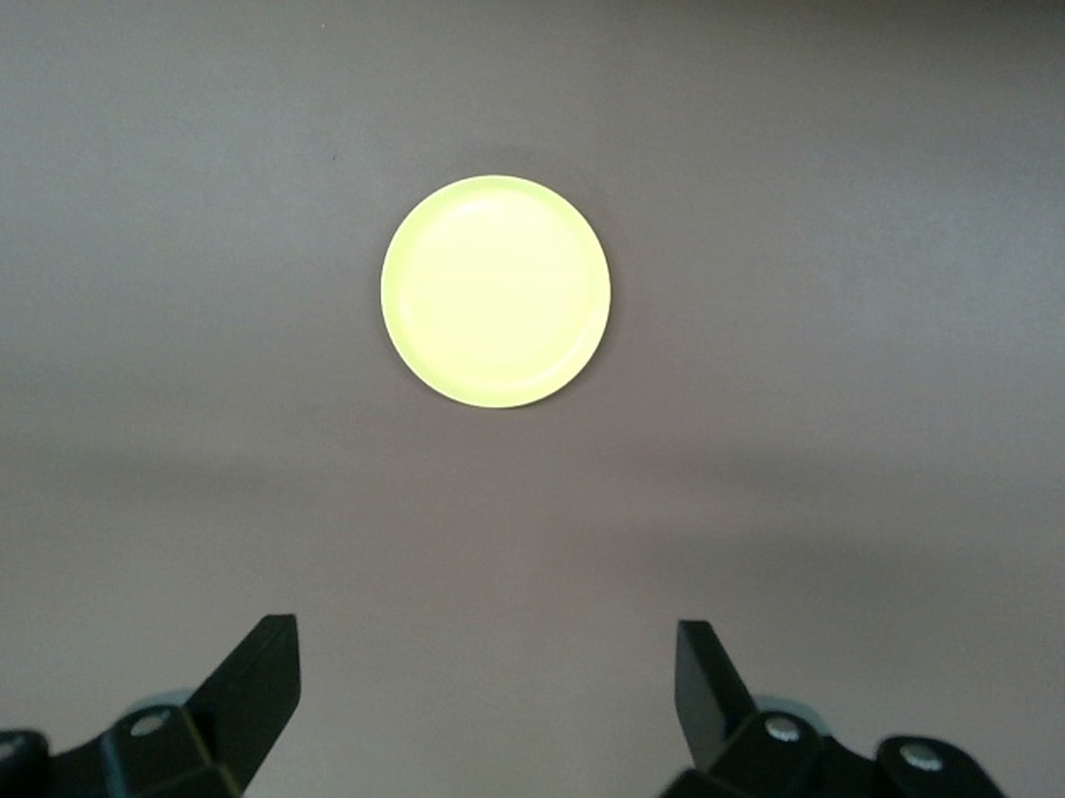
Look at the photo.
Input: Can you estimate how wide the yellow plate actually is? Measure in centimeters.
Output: 18.4 cm
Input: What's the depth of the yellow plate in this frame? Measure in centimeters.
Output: 52.5 cm
